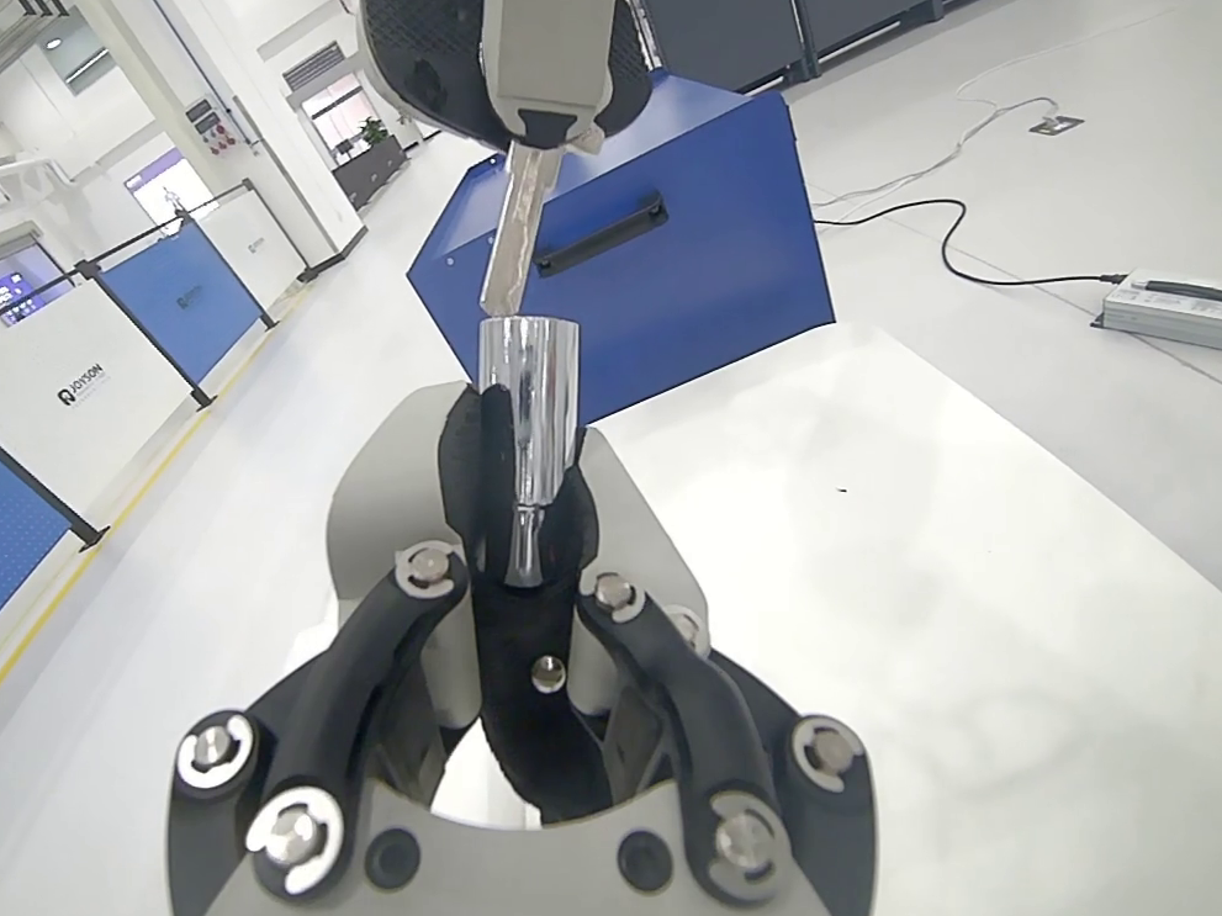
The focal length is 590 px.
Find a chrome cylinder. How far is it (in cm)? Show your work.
Position in the image: (525, 354)
Edge pixels: (528, 317), (528, 586)
Size in the image = 586 - 317 = 269 px
Actual size ≈ 4.8 cm
Depth = focal length * actual size / size in the image = 590 * 4.8 / 269 = 10.5 cm
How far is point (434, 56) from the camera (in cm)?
11.0
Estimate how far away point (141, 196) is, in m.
5.820
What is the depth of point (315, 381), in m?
3.482
